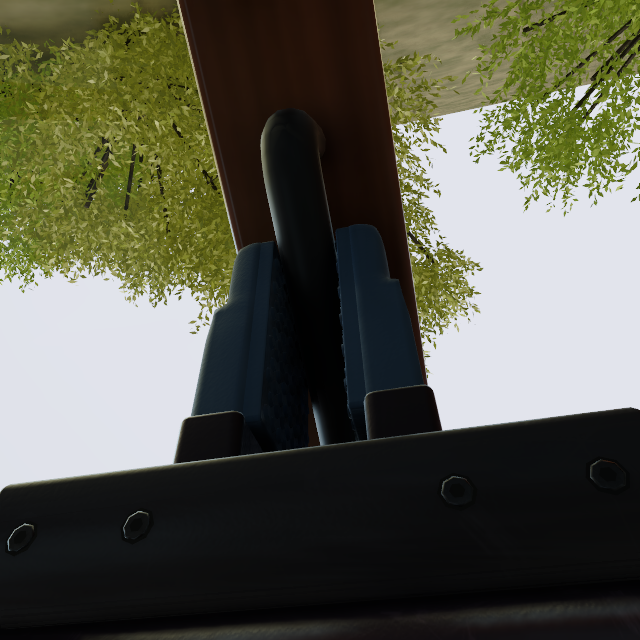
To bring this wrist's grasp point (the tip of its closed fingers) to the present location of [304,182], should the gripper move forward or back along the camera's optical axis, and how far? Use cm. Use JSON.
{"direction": "back", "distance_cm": 2.3}

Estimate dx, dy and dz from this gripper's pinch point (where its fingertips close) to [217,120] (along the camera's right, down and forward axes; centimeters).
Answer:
(-3.1, -5.2, 1.3)

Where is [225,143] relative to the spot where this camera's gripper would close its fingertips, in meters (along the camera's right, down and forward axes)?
(-0.029, -0.045, 0.015)

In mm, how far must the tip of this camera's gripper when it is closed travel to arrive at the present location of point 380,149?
47

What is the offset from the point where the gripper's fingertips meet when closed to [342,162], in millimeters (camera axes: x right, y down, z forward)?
(7, -39, 14)

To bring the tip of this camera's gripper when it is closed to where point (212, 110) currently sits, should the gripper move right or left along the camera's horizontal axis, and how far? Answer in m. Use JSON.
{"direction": "left", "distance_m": 0.032}

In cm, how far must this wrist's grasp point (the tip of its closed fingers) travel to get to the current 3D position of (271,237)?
3.2

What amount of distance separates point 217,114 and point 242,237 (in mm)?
37

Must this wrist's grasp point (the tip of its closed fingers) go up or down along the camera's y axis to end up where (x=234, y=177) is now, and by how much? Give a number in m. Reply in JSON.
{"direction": "up", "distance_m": 0.036}

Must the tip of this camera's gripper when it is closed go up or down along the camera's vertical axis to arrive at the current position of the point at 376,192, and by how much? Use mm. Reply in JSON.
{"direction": "up", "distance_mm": 30}

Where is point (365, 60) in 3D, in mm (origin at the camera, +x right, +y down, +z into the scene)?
(13, -74, 136)

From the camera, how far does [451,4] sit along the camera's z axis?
4.753 m

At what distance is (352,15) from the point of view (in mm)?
133

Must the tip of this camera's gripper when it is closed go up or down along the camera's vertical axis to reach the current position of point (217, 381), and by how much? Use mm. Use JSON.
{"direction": "down", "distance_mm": 20}

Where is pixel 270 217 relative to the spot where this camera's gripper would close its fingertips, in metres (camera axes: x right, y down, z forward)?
(-0.016, -0.024, 0.020)

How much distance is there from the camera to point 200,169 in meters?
3.582

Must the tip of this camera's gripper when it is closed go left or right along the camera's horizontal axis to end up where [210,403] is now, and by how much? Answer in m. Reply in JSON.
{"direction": "left", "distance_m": 0.020}

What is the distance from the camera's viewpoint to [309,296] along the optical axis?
0.375 feet
